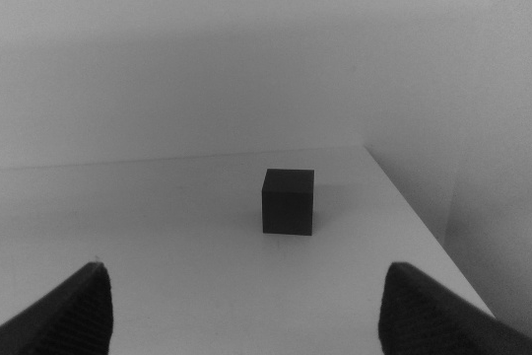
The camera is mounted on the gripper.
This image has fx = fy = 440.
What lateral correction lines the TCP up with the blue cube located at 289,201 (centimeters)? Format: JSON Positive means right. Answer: {"right_cm": 6.0}
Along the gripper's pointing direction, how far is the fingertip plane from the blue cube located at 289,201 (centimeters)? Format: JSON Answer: {"value_cm": 30.7}
